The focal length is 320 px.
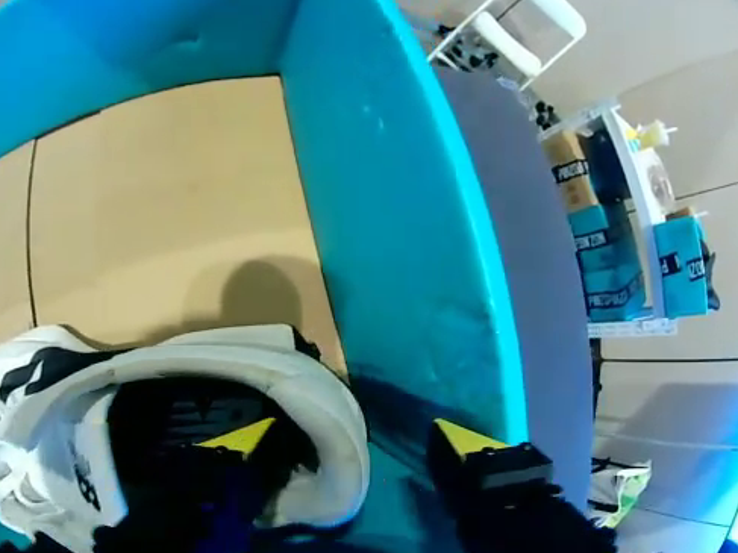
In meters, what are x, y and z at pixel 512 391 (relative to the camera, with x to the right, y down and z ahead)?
(0.044, 0.034, 0.086)

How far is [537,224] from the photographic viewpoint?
318mm

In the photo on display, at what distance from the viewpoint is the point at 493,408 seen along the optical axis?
9.0cm

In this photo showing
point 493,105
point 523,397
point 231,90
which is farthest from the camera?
point 493,105

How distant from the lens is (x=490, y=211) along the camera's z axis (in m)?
0.289

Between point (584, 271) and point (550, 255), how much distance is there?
910 mm

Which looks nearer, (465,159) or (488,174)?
(465,159)

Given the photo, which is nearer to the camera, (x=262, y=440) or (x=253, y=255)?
(x=262, y=440)

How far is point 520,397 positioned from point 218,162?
0.213m

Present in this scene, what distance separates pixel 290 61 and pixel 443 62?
168.6 centimetres

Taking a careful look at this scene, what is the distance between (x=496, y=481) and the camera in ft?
0.203

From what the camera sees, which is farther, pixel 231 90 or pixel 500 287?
pixel 231 90

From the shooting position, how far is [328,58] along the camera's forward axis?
0.450 ft

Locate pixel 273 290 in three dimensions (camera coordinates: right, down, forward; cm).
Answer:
(-5.9, 0.8, 19.3)

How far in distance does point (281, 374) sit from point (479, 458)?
61mm

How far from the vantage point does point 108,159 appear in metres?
0.155

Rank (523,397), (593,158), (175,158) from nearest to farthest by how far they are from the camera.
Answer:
1. (523,397)
2. (175,158)
3. (593,158)

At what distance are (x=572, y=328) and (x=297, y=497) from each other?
35.7 cm

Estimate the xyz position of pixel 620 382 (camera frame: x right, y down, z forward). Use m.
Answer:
(1.421, 0.547, 1.304)

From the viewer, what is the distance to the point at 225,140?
0.192 meters

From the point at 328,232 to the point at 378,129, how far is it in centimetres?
8.1

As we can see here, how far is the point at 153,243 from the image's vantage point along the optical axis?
166mm

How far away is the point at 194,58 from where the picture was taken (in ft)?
0.524
